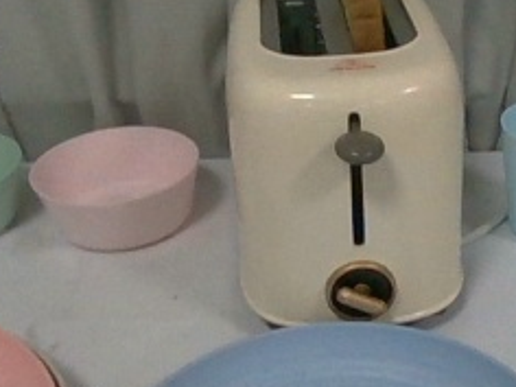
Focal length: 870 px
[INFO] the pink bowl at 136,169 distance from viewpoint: 66.6 cm
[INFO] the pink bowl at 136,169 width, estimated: 11.0 cm
